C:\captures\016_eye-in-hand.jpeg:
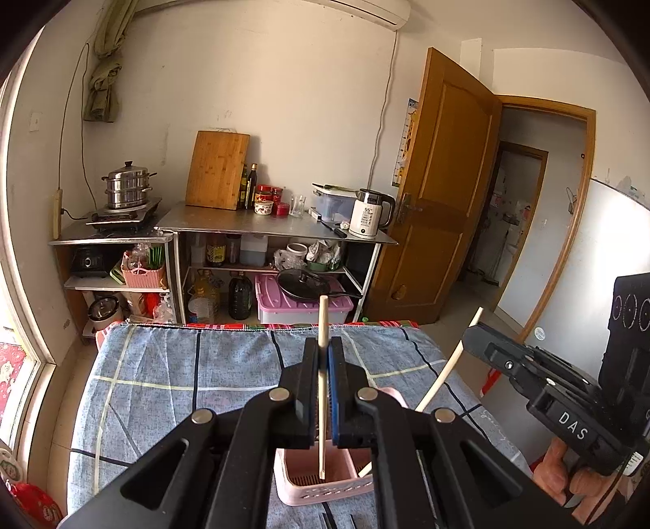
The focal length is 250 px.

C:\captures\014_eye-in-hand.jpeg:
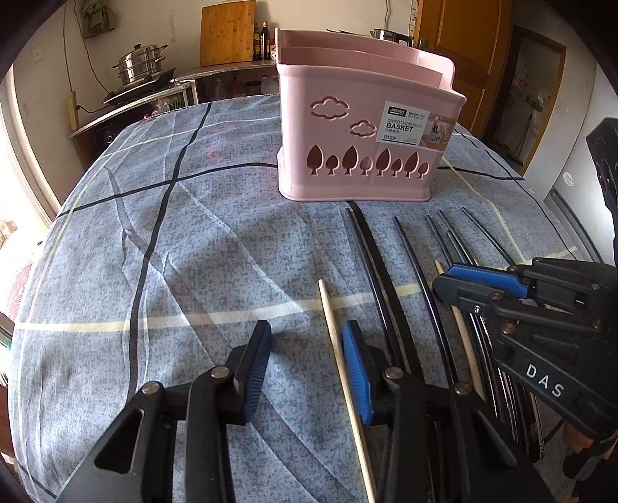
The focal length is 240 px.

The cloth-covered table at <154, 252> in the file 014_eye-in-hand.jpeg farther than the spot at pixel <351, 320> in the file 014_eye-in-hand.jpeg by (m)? 0.03
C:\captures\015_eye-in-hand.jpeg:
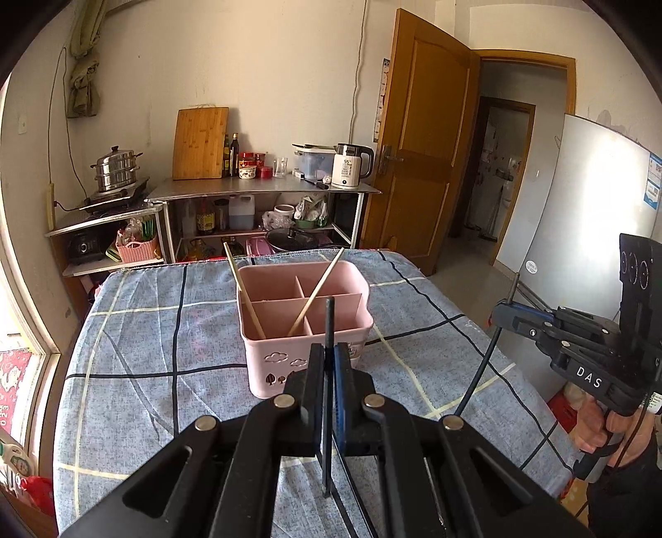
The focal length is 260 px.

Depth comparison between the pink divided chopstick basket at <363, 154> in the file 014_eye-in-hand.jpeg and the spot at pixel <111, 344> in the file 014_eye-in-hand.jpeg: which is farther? pink divided chopstick basket at <363, 154> in the file 014_eye-in-hand.jpeg
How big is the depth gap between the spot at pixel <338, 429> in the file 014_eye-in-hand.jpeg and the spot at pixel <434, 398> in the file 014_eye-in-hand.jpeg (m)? 0.03
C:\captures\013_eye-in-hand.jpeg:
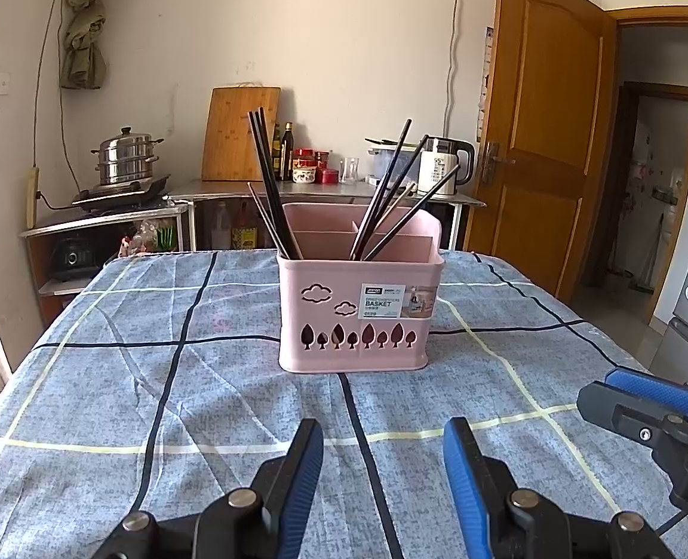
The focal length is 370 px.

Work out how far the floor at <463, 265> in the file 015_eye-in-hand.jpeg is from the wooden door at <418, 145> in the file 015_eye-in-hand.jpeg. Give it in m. 1.56
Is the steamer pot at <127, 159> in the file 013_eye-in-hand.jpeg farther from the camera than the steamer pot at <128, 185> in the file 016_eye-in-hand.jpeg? yes
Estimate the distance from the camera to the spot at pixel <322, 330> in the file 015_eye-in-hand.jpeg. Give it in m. 0.32
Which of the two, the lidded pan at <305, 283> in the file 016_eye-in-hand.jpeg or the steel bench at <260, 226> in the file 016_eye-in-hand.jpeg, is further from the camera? lidded pan
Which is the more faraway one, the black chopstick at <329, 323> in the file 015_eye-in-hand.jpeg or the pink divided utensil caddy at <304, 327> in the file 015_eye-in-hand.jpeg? pink divided utensil caddy
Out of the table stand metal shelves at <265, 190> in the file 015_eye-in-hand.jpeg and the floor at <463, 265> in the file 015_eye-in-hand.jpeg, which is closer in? table stand metal shelves
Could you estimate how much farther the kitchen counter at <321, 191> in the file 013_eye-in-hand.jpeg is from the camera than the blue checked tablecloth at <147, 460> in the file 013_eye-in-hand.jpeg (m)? 1.13
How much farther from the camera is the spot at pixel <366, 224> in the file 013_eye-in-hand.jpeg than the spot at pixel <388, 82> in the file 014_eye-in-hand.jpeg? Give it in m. 0.21
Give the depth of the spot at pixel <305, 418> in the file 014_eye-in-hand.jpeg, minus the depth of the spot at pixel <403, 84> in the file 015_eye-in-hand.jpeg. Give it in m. -0.97
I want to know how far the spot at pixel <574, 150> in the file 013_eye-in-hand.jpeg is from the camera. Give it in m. 1.46
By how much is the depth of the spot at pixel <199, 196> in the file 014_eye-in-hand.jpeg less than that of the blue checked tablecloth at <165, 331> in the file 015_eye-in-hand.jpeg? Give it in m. 0.17
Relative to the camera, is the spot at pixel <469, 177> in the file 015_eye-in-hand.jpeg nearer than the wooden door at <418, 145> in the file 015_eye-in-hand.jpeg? no
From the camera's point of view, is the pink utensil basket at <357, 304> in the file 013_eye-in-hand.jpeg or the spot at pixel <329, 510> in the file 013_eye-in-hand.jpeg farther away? pink utensil basket at <357, 304> in the file 013_eye-in-hand.jpeg
